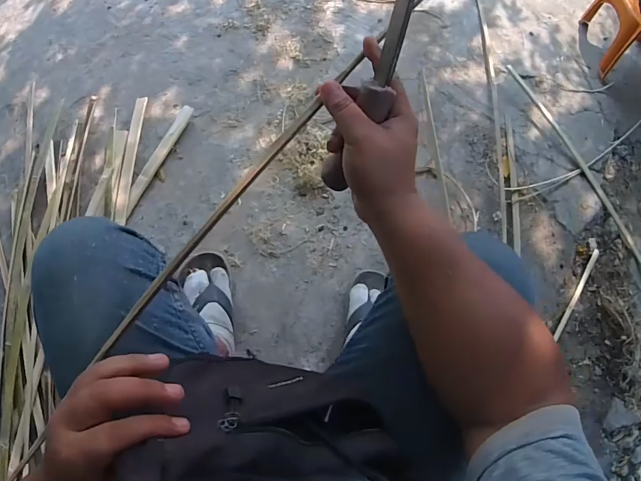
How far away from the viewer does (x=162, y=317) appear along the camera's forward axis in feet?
1.308

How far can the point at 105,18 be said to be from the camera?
936 millimetres

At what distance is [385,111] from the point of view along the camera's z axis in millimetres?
344

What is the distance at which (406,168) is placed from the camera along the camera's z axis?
341 mm

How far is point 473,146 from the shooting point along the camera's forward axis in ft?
2.971

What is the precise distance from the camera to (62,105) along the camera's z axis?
824 millimetres

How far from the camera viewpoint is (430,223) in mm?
332

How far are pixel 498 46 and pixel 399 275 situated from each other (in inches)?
36.19

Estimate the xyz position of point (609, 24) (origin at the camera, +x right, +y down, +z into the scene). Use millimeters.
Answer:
(996, -705, 1038)

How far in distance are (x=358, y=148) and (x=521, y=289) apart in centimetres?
21.1

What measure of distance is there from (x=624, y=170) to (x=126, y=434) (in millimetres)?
1210

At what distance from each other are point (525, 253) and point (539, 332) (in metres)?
0.602

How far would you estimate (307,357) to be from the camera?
769mm

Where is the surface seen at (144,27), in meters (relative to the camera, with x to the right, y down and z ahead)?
(-0.462, -0.561, 0.942)

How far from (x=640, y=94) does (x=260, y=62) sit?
117.8 cm

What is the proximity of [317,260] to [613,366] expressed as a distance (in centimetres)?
74.4

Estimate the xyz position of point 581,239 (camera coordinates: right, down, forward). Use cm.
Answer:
(61.2, 0.7, 85.4)

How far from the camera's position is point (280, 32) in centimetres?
94.7
